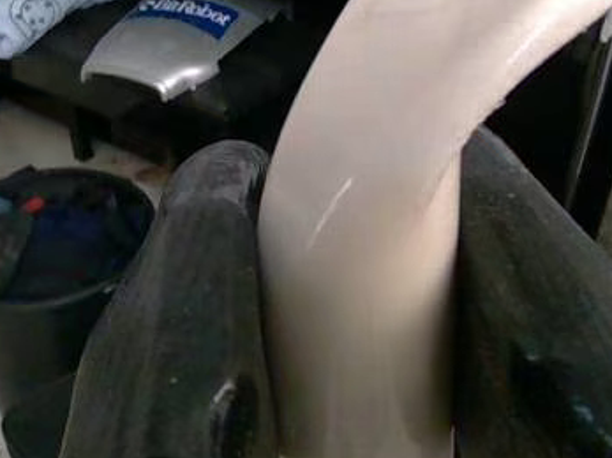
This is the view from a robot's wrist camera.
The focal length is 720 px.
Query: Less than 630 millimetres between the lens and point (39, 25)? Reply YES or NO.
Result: NO
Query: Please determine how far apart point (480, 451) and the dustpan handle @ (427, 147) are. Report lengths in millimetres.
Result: That's roughly 31 millimetres.
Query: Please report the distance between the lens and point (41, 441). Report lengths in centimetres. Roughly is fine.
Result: Somewhere near 67 centimetres.
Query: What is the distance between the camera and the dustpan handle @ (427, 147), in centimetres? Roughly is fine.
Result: Somewhere near 6 centimetres.
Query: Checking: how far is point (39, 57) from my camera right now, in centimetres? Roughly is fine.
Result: 87 centimetres, roughly.
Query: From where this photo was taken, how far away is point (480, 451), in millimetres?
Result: Somewhere near 71 millimetres.
